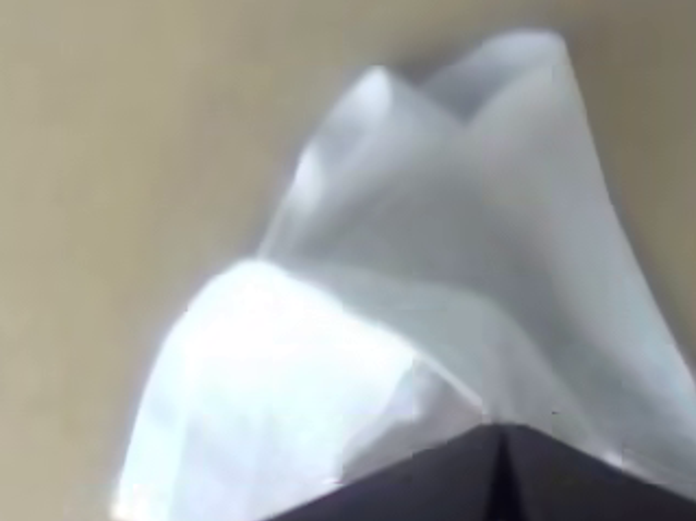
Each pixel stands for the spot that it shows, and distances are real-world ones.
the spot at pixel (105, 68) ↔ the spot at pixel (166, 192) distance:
3.7 cm.
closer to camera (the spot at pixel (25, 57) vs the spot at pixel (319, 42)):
The spot at pixel (25, 57).
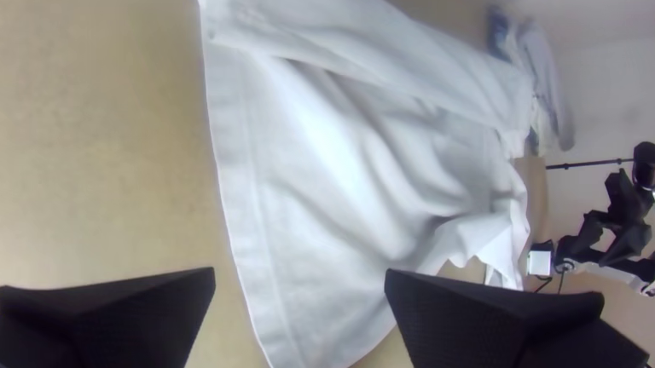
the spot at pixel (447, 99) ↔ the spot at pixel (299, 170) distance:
22.5 cm.
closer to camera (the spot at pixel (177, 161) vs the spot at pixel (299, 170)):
The spot at pixel (177, 161).
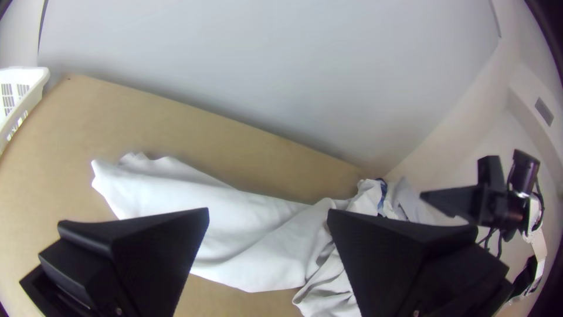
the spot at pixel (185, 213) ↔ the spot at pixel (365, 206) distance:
44.8 cm.
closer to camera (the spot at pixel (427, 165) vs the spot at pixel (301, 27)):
The spot at pixel (301, 27).
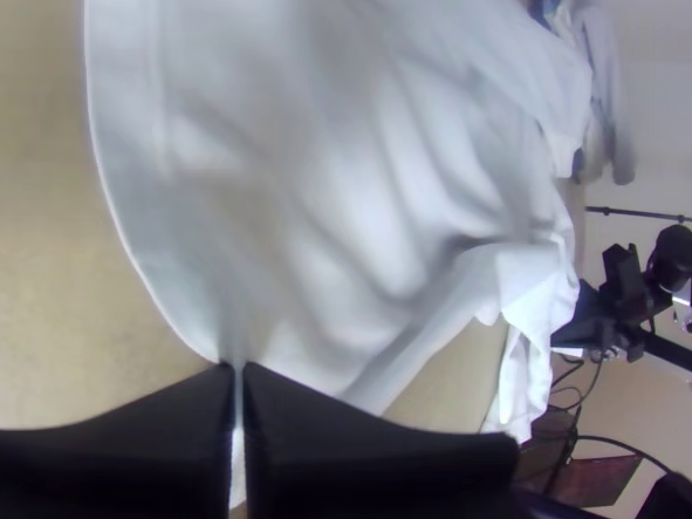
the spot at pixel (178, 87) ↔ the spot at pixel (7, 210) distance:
6.9 cm.
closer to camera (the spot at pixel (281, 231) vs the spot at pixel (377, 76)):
The spot at pixel (281, 231).
